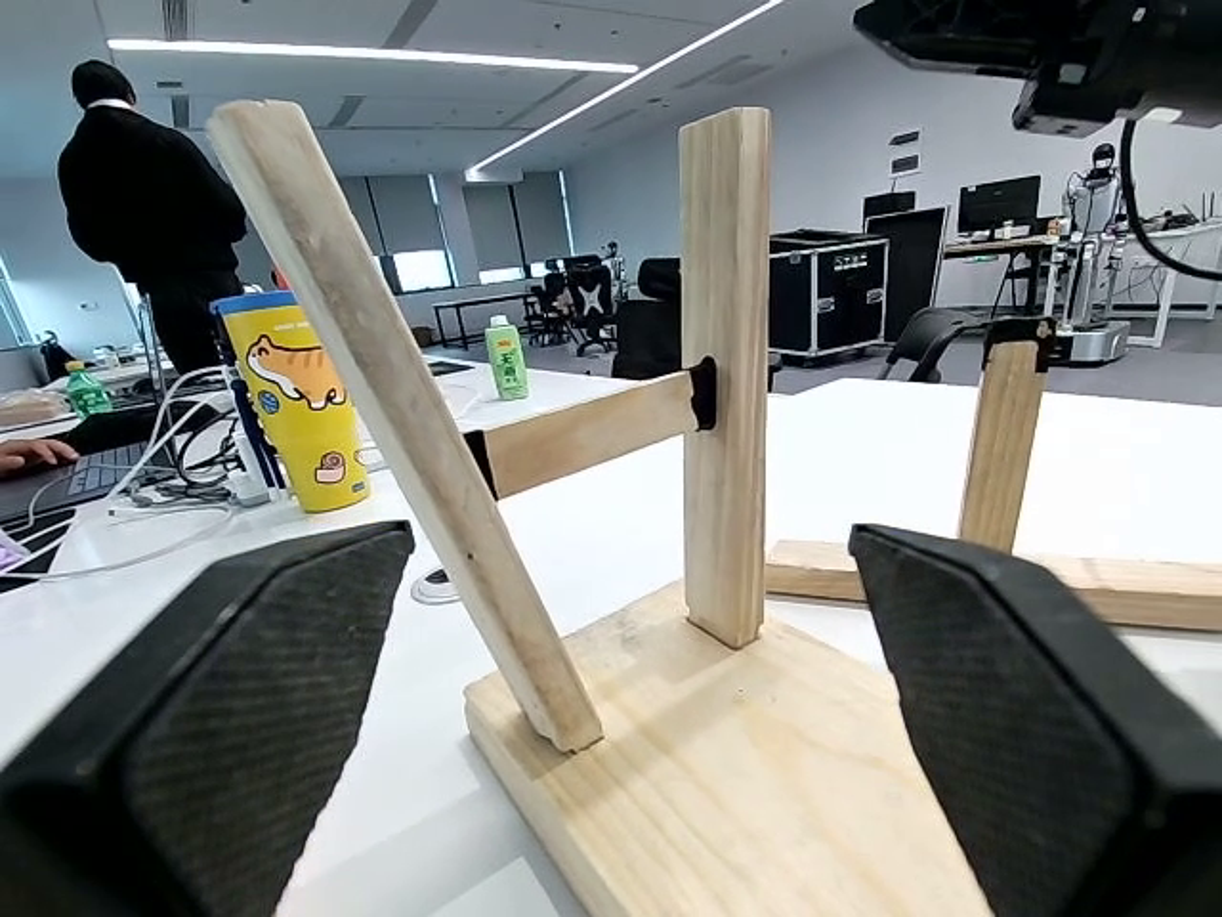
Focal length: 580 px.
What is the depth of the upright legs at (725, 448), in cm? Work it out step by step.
Physical span ≈ 21.4 cm
Edge pixels: (725, 111), (725, 644)
Apparent span = 644 - 111 = 533 px
Distance = focal length * physical span / apparent span = 580 * 21.4 / 533 = 23.3 cm
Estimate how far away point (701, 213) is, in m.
0.229
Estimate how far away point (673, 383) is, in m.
0.229
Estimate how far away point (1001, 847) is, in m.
0.061
